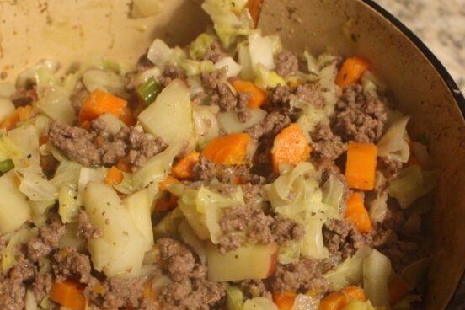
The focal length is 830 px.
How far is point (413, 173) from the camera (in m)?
0.34
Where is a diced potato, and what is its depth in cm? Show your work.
Pixel: (114, 233)
Opposite edges: (94, 182), (129, 276)
Size in pixels = √((129 − 94)² + (276 − 182)²) = 100 px
True size ≈ 3.8 cm
Distance = focal length × true size ÷ size in pixels = 830 × 3.8 ÷ 100 = 31.5 cm
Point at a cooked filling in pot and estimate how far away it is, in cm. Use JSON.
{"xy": [141, 251], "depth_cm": 32.2}
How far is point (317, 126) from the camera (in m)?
0.37
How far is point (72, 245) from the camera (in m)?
0.33
